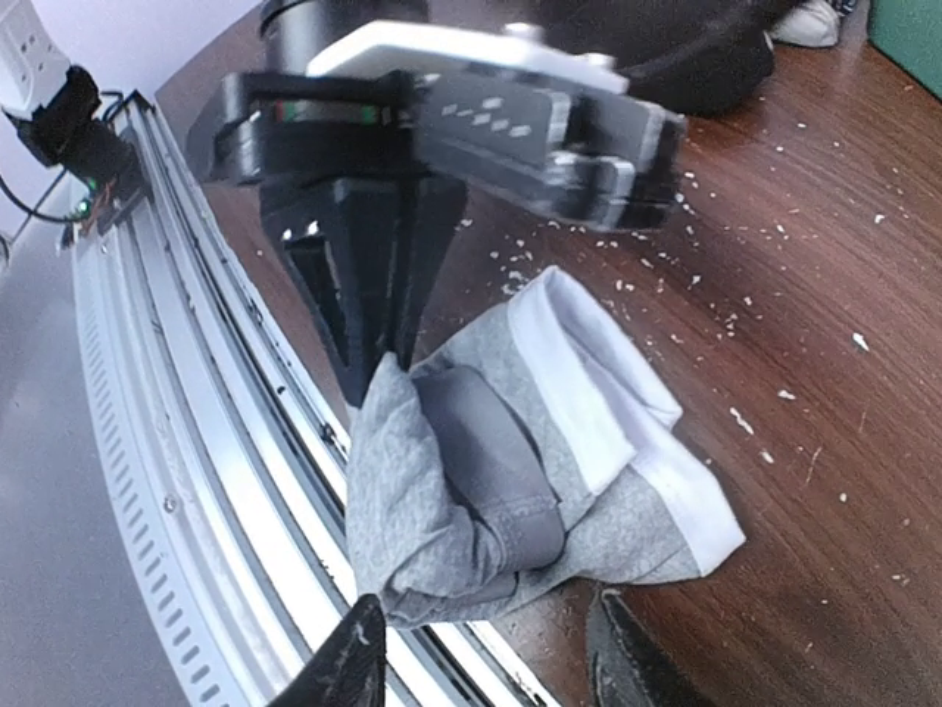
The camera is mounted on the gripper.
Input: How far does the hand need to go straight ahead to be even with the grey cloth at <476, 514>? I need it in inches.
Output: 2 inches
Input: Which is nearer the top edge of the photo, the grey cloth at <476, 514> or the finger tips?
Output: the grey cloth at <476, 514>
